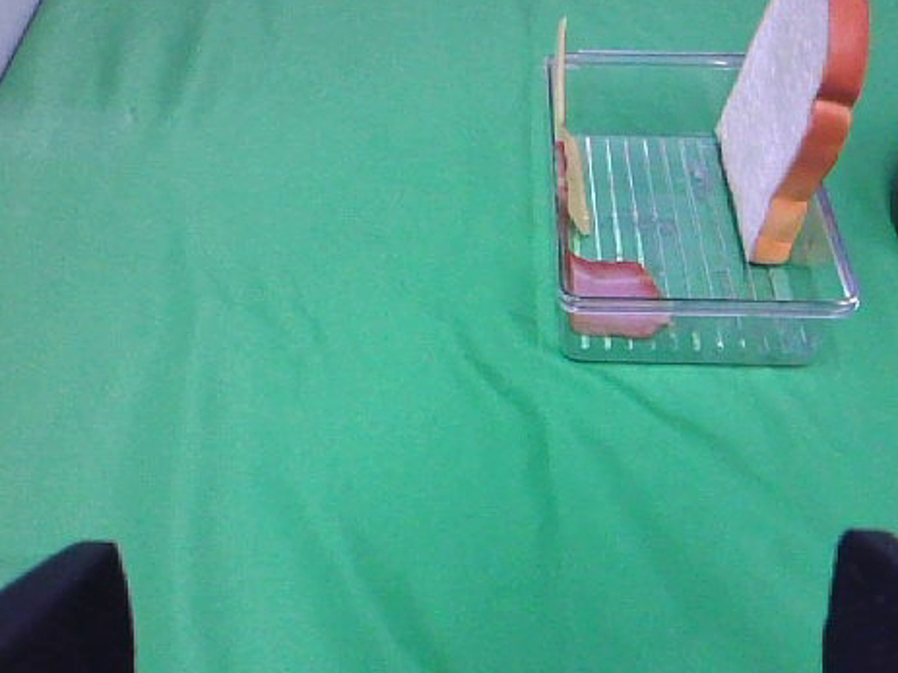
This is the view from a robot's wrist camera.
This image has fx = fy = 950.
Q: The green cloth near (478, 596) remains still. In the picture, must the bread slice near (784, 123) travel down or up to get to it?
A: up B: down
A: B
Q: The green cloth near (478, 596) is fixed in place; which horizontal direction should the bread slice near (784, 123) be shifted to reach it?
A: left B: right
A: A
